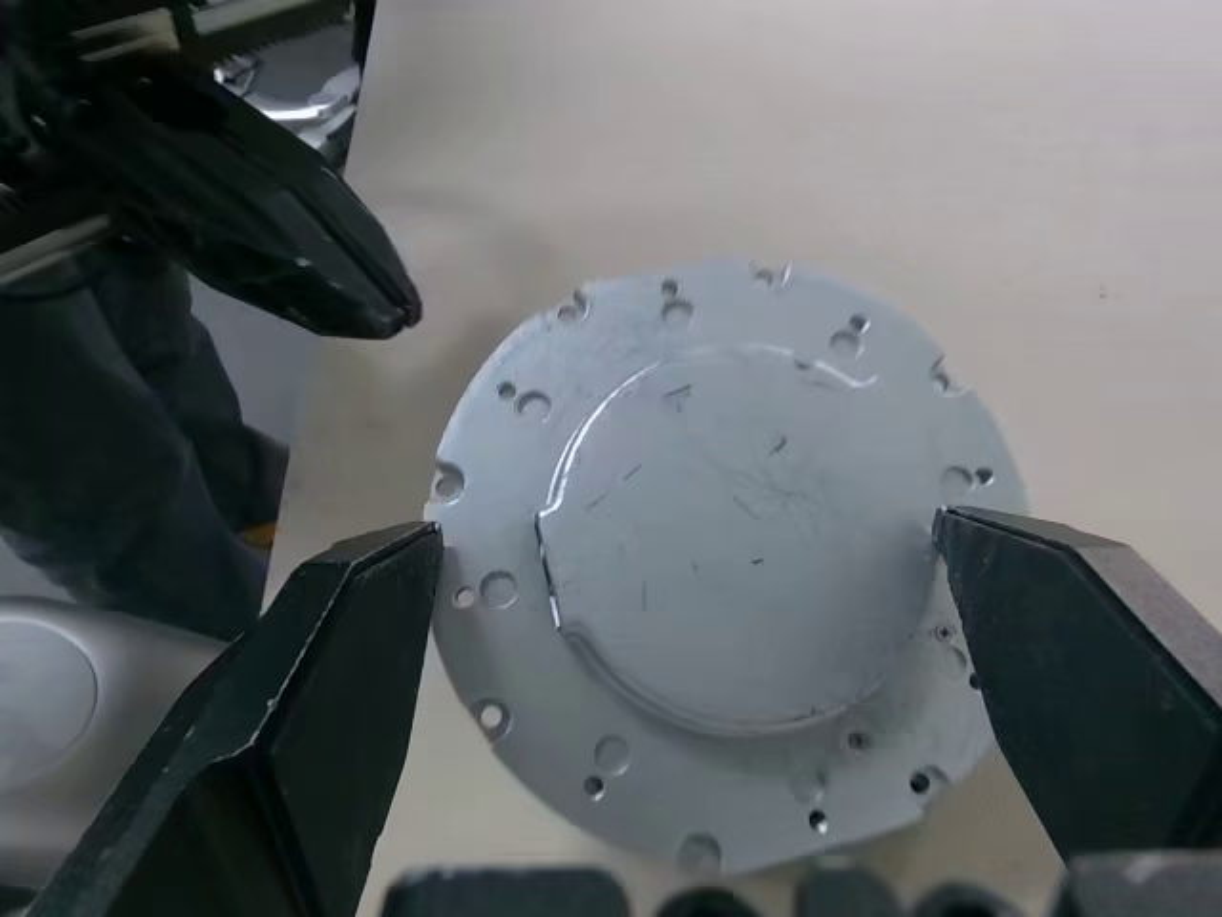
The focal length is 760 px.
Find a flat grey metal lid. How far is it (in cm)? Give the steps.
Location: (716, 556)
Edges: (678, 864), (758, 266)
Size in pixels = √((758 - 678)² + (864 - 266)²) = 603 px
Actual size ≈ 8.0 cm
Distance = focal length × actual size / size in pixels = 760 × 8.0 / 603 = 10.1 cm
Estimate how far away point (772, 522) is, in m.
0.100
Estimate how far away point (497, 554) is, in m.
0.100
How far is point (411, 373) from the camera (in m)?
0.197
